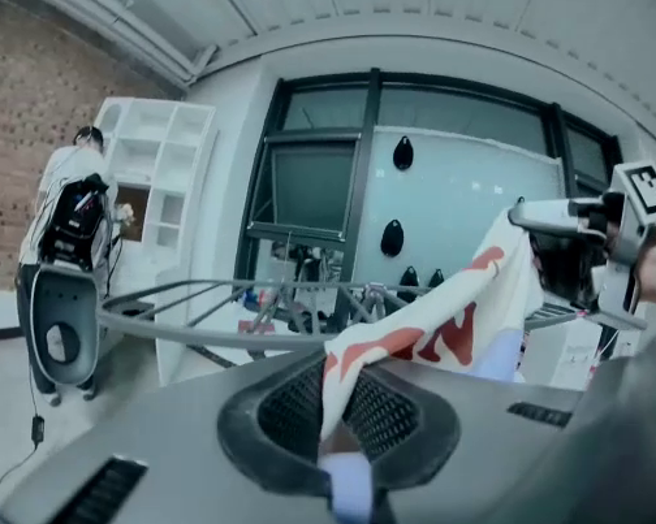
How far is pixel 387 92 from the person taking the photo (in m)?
1.358

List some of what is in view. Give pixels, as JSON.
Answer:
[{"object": "rack", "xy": [236, 332]}, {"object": "garment", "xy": [431, 323]}]

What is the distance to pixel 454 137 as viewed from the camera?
1.160m

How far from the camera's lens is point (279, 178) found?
1.676 metres

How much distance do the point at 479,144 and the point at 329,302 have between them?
1712 mm

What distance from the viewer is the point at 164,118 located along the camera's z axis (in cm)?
106.8

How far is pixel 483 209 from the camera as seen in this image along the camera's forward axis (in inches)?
44.91

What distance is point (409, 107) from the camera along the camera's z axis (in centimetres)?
131.5

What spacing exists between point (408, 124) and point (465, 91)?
63.2 cm

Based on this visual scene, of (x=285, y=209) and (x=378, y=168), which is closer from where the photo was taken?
(x=378, y=168)

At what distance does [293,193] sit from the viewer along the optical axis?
1.655 metres

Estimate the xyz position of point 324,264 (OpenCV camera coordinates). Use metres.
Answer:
(-0.026, 0.022, 1.584)

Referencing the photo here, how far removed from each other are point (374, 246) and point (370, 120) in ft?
3.127

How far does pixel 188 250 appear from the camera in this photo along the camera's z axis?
1.296m

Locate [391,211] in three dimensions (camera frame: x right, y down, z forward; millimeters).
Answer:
(448, -357, 1330)

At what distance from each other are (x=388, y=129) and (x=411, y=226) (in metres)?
0.795

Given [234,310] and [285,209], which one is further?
[285,209]
